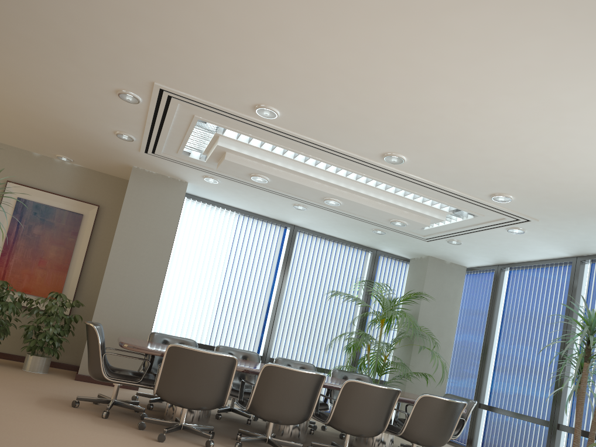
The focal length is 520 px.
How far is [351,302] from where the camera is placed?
8.29 meters

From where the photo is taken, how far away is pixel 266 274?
860 cm

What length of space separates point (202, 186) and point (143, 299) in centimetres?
184

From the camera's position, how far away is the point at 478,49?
3.28m

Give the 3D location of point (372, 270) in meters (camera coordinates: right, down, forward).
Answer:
(1.32, 0.83, 9.20)

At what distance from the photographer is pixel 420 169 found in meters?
5.29

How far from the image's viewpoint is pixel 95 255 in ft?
25.9

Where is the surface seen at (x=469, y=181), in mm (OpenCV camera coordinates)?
(1743, -420, 5328)

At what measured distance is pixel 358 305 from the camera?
30.0 feet

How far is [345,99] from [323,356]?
5.61 m

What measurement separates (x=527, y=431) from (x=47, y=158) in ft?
26.5

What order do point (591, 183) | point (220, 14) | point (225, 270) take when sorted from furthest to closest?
1. point (225, 270)
2. point (591, 183)
3. point (220, 14)

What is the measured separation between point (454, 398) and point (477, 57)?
15.7ft

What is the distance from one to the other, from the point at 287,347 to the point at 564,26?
21.8 feet

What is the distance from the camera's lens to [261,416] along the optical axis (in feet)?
15.2

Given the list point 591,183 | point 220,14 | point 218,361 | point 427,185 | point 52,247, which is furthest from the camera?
point 52,247

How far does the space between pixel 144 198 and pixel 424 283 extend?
476 centimetres

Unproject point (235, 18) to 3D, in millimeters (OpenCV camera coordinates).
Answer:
(-410, -1328, 3525)

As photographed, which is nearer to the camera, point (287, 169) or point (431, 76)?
point (431, 76)

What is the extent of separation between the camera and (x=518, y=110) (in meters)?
3.85

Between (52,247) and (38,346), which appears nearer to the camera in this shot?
(38,346)

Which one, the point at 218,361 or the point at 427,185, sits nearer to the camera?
the point at 218,361

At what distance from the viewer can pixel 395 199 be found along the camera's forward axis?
20.4 feet
